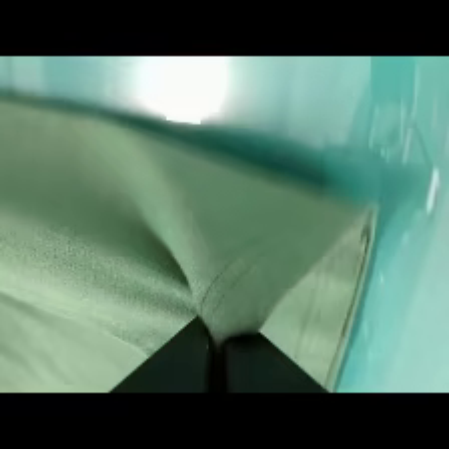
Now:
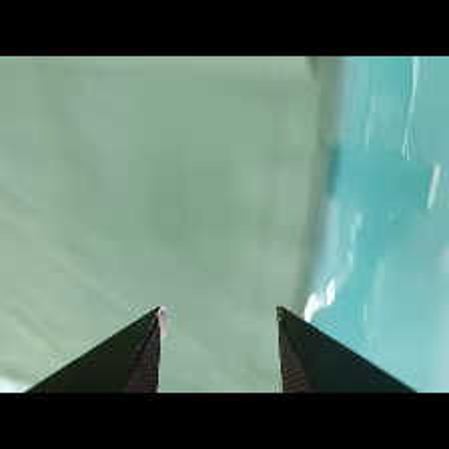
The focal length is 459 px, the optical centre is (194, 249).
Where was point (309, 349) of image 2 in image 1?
on the gripper
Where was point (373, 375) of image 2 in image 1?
on the gripper
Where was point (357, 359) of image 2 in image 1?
on the gripper
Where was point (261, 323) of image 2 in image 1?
out of view
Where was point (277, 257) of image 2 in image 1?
out of view
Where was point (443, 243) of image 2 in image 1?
out of view
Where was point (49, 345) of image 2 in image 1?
out of view
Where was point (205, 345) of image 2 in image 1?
out of view
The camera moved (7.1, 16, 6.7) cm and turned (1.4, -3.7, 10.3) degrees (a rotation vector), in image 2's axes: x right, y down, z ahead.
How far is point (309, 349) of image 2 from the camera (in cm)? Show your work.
Same point in image 1: it moves with the camera, so can't triangulate
Depth by eye ≈ 12.6 cm
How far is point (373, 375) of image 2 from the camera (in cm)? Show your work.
Same point in image 1: it moves with the camera, so can't triangulate
Depth by eye ≈ 10.9 cm
